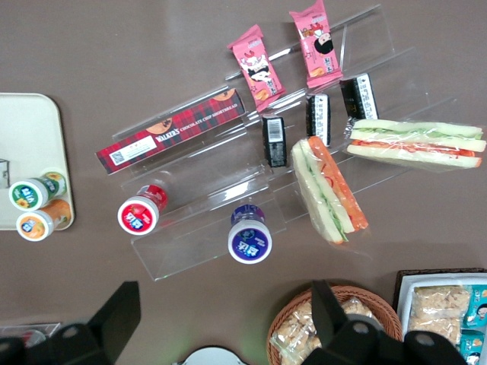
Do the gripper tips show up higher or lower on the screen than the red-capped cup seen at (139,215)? Lower
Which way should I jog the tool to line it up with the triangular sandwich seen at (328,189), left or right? Right
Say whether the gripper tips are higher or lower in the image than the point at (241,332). Higher
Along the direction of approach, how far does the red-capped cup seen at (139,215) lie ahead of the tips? About 25.8 cm
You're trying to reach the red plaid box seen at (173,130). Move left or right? Left
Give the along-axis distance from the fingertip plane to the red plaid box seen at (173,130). About 30.8 cm
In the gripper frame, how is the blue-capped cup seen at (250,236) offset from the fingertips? Right by 1.3 cm, down by 3.9 cm, forward by 20.4 cm
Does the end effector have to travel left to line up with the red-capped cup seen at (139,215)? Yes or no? Yes
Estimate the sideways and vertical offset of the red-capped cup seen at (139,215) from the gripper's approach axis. Left by 14.4 cm, down by 2.6 cm
